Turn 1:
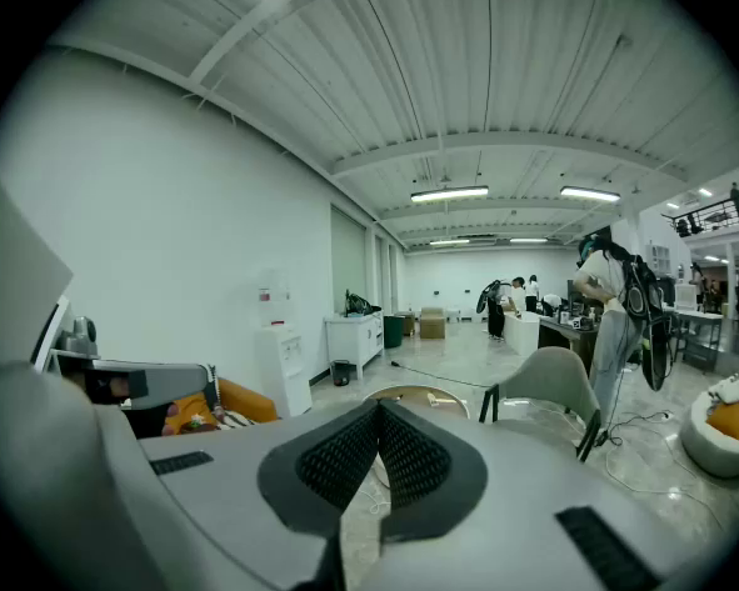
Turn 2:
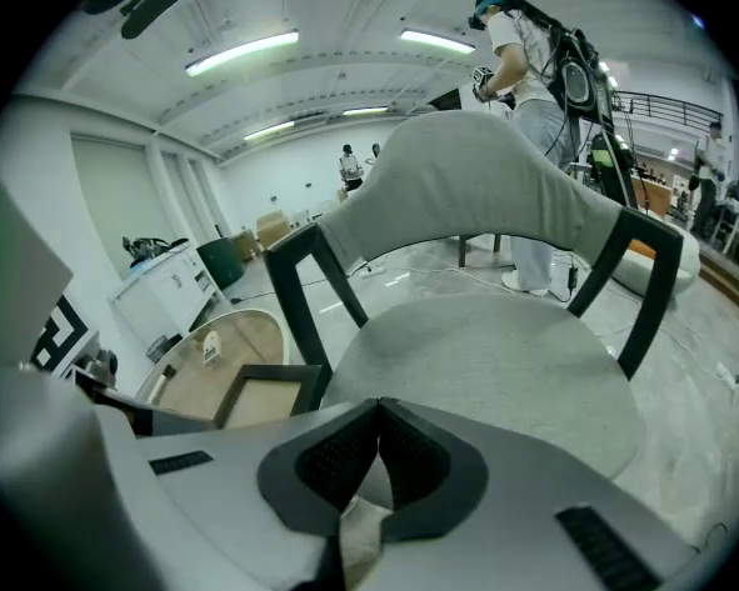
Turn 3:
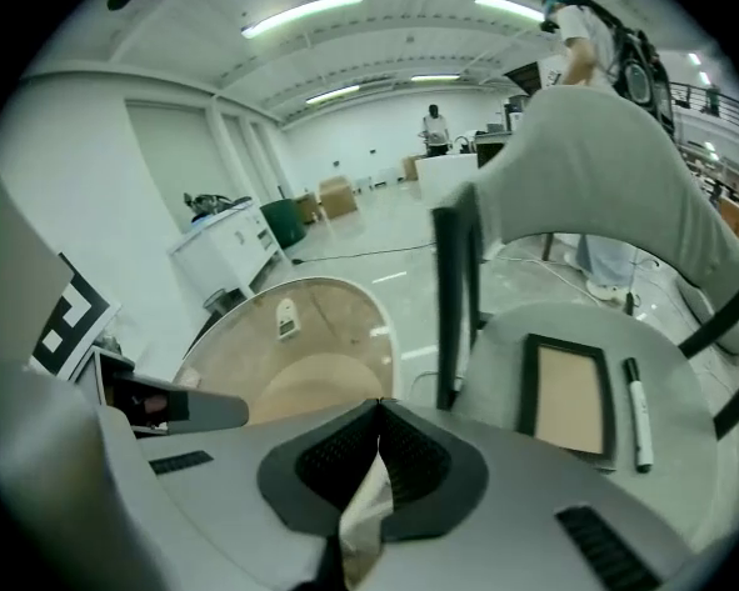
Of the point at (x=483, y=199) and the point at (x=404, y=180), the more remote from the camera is the point at (x=404, y=180).
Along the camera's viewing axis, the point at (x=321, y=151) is four hundred fifty-eight centimetres out.
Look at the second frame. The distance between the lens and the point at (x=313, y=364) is twenty-six centimetres.
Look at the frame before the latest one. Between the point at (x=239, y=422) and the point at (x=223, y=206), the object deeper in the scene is the point at (x=223, y=206).
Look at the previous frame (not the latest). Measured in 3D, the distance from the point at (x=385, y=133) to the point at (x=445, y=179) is six hundred seventy-nine centimetres.
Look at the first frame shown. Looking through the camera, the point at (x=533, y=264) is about four hundred forty-one centimetres away.
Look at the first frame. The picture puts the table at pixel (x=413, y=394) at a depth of one hundred nine centimetres.
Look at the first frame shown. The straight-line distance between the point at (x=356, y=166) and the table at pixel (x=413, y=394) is two hundred fifty-six centimetres.
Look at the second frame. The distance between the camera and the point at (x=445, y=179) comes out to thirty-four centimetres.
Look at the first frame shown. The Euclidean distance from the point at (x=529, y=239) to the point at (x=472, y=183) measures three hundred thirty-six centimetres.
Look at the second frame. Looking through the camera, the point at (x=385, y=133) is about five hundred one centimetres away.
